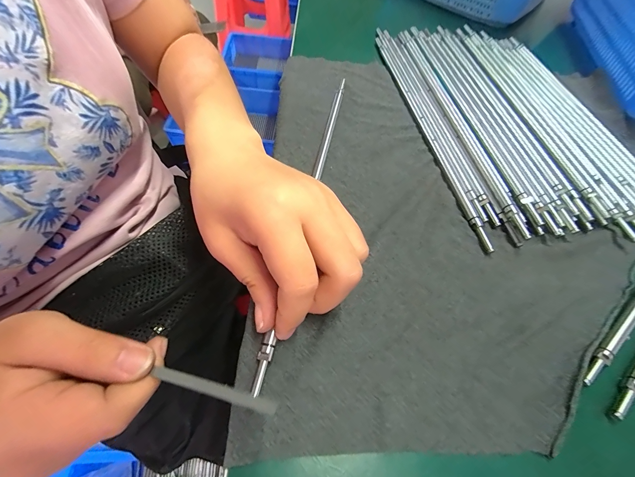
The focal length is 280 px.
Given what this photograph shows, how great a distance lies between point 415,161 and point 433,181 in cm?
2.4

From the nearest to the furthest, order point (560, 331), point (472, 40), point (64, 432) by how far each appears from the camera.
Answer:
1. point (64, 432)
2. point (560, 331)
3. point (472, 40)

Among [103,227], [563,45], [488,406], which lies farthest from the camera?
[563,45]

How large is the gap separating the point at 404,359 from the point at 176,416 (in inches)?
10.21

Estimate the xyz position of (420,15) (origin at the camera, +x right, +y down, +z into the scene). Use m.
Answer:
(0.152, -0.329, 0.417)

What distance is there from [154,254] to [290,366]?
17.4 cm

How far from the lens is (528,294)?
0.185m

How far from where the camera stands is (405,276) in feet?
0.597

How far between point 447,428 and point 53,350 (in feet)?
0.623

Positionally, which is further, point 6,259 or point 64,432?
point 6,259

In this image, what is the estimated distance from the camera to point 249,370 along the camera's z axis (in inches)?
5.72

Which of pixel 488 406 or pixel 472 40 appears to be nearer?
pixel 488 406

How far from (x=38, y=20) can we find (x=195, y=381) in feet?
0.683

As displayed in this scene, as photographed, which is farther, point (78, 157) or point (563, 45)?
point (563, 45)

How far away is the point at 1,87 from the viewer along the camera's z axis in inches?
5.78

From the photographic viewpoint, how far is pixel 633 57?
0.305 m

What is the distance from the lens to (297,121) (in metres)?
0.248

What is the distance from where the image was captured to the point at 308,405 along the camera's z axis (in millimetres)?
139

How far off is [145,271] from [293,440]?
193 mm

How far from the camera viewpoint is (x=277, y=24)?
119.7 centimetres

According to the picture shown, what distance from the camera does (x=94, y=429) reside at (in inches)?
4.65

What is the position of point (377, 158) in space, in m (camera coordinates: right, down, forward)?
(0.050, -0.066, 0.234)

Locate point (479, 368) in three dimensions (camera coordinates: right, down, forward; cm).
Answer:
(9.1, 7.2, 15.8)
